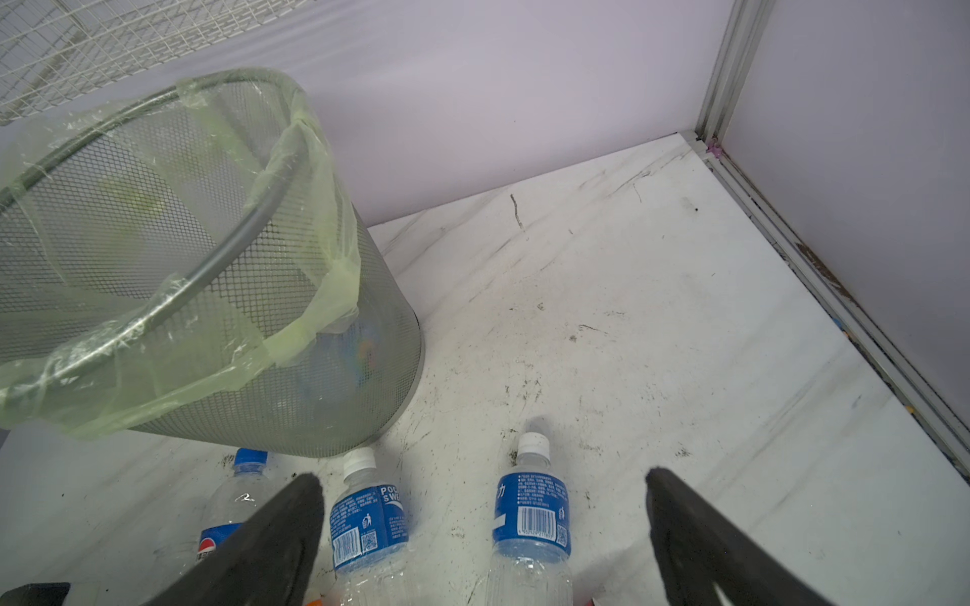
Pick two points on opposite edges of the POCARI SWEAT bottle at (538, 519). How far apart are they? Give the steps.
Physical span ≈ 5.9 cm
Endpoints: (494, 519), (569, 519)
Span in pixels = 569 - 494 = 75 px
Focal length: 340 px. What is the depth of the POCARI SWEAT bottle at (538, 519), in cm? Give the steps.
Depth = focal length * physical span / span in pixels = 340 * 5.9 / 75 = 26.7 cm
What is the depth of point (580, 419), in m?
0.354
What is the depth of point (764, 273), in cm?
38.9
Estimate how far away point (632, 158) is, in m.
0.525
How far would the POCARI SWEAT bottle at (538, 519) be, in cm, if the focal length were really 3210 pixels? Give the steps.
Depth = focal length * physical span / span in pixels = 3210 * 5.9 / 75 = 252.5 cm
